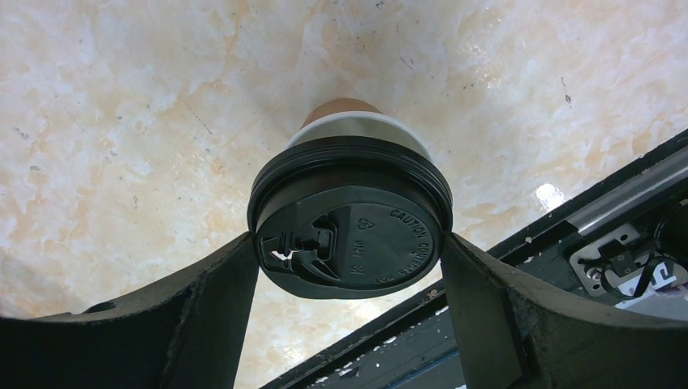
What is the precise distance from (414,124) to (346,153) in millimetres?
145

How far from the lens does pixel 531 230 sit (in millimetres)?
314

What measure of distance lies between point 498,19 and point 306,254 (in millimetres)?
200

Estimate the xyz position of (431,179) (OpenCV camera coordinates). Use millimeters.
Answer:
(31, -6, 134)

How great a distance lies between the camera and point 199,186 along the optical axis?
268 mm

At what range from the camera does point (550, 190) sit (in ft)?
0.962

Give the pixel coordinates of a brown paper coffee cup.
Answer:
(341,113)

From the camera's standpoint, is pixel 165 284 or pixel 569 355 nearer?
pixel 569 355

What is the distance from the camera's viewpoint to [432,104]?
0.825 feet

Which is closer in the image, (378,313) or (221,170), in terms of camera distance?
(221,170)

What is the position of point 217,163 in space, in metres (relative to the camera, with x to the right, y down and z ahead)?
(-0.098, -0.023, 0.261)

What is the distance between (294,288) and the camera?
15.4cm

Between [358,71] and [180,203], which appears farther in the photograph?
[180,203]

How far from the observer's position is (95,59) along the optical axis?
221mm

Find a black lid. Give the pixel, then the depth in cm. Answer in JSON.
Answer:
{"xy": [356, 243], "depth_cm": 13.9}

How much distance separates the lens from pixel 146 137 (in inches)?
9.74

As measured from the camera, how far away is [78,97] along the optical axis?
23.2 cm

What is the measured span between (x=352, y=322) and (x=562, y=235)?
0.214m

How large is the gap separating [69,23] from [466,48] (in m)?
0.251
